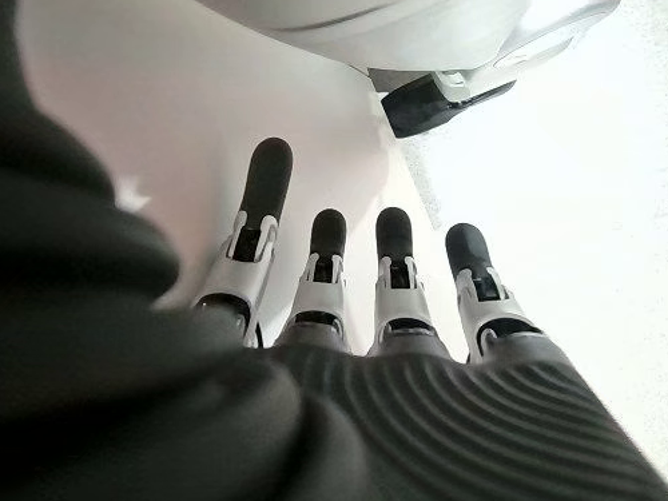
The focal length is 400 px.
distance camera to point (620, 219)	0.512 m
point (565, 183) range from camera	0.522 m
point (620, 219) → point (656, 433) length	0.298 m
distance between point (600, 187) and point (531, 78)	0.165 m
